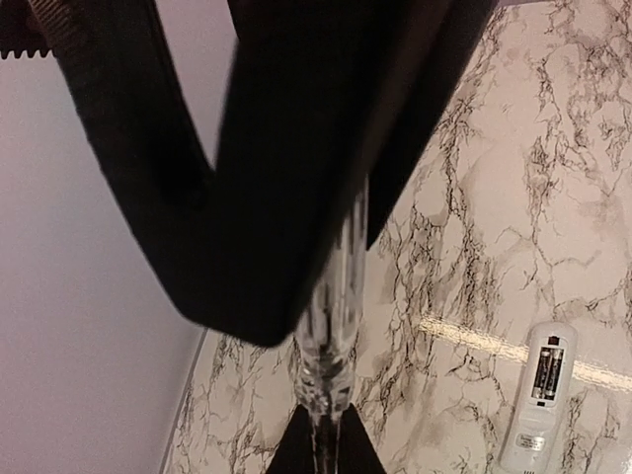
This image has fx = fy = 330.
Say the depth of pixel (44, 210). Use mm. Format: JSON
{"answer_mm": 405}

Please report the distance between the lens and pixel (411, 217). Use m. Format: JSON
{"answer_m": 0.406}

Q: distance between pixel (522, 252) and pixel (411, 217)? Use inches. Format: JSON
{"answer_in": 5.8}

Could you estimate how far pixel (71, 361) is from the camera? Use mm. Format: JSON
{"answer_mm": 455}

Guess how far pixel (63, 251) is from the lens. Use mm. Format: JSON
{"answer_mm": 436}

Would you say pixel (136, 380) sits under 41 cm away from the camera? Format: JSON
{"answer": false}

